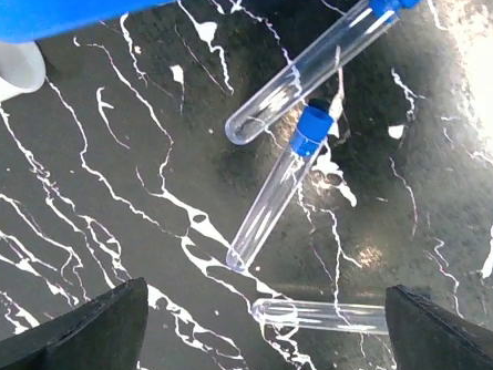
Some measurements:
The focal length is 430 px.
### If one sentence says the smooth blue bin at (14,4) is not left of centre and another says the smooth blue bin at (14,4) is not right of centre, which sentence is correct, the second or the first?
the second

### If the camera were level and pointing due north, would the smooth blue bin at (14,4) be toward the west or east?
west

